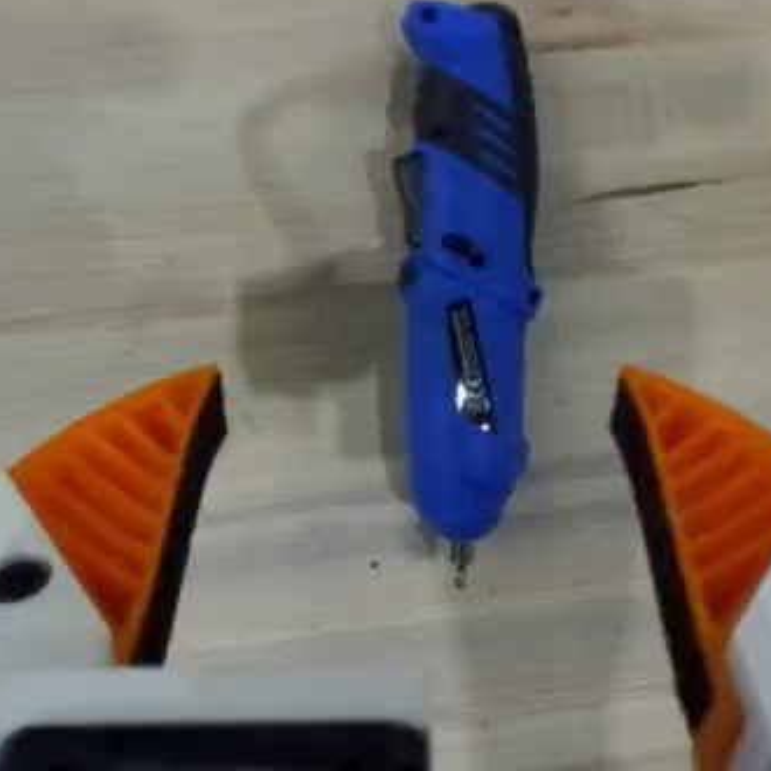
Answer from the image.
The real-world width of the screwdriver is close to 52 millimetres.
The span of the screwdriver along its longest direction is 203 millimetres.
